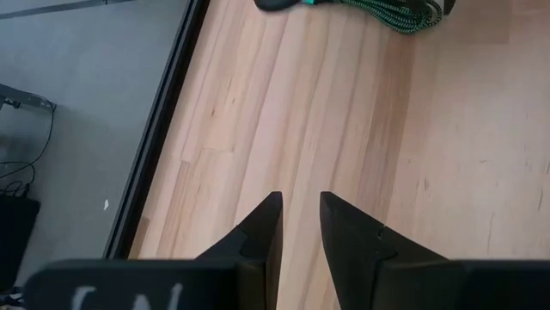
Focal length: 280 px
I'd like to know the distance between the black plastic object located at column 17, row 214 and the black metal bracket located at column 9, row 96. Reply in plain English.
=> From the black plastic object located at column 17, row 214 to the black metal bracket located at column 9, row 96 it is 85.3 cm.
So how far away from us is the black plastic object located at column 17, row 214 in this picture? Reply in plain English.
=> The distance from the camera to the black plastic object located at column 17, row 214 is 182.4 cm.
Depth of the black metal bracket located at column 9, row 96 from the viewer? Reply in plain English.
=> Measured from the camera, the black metal bracket located at column 9, row 96 is 196.9 cm away.
